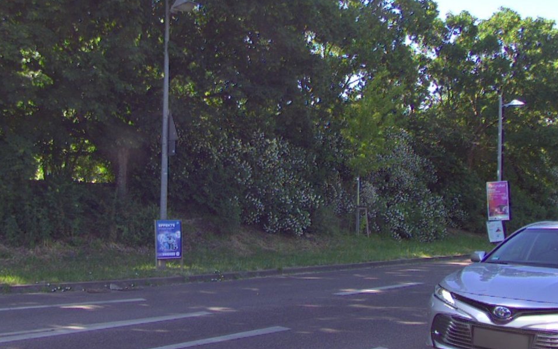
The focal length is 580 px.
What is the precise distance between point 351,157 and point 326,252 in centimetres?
836

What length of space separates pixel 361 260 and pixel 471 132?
18258mm

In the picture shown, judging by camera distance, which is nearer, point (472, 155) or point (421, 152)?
point (421, 152)

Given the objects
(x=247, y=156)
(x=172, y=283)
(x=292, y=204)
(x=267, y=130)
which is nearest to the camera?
(x=172, y=283)

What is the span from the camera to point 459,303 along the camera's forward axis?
6.04 m

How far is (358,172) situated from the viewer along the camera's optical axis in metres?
26.4

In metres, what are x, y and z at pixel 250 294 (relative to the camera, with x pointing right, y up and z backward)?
(-0.54, -2.14, -10.69)

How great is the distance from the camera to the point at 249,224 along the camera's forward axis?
2045cm

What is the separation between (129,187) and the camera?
18.8m

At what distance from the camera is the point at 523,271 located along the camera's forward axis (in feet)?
20.1

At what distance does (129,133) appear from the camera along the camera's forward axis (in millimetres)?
14706

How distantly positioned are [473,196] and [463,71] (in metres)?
5.93

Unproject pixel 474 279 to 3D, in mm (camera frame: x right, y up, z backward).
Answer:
(1903, -1014, -6142)

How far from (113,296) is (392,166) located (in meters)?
19.9

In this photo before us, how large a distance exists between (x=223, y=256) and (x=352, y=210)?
9.07 metres

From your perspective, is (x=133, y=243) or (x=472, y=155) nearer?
(x=133, y=243)

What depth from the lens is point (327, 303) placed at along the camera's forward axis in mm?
9790

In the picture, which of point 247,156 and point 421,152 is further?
point 421,152

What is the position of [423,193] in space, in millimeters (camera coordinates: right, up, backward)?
(7015, -966, -30458)

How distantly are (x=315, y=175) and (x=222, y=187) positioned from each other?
543 cm

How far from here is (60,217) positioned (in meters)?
14.3

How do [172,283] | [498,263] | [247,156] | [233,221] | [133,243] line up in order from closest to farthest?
1. [498,263]
2. [172,283]
3. [133,243]
4. [233,221]
5. [247,156]

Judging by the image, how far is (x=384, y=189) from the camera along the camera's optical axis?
27.6 meters
